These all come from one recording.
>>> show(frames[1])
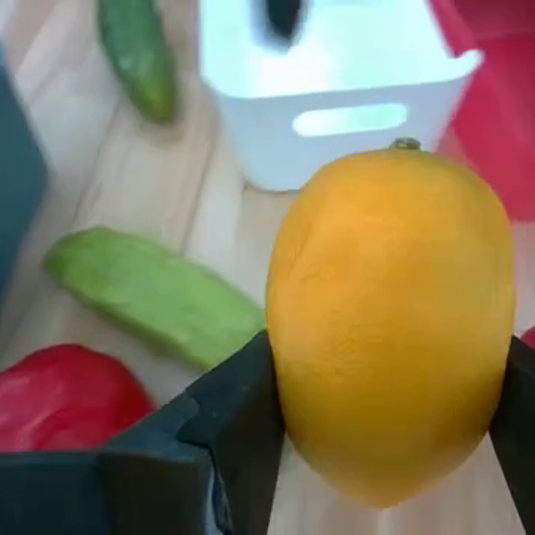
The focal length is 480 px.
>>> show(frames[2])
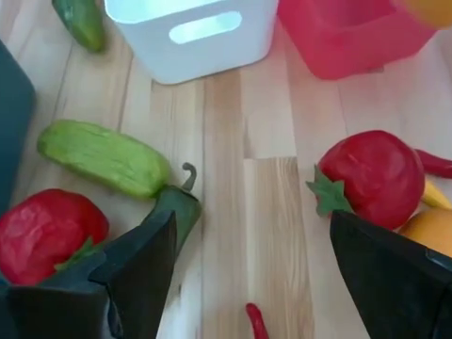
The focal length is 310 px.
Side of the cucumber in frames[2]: left.
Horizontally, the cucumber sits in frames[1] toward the left.
